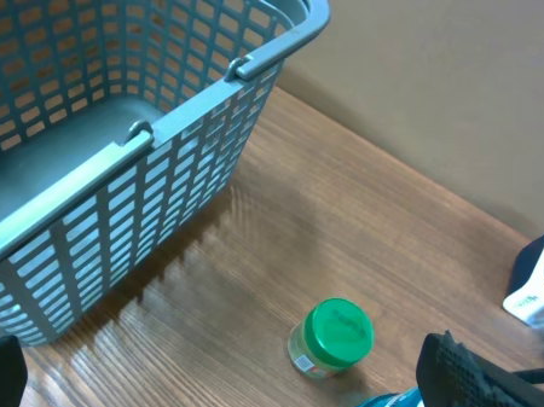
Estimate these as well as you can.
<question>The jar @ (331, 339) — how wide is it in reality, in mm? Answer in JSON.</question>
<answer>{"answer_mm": 64}</answer>
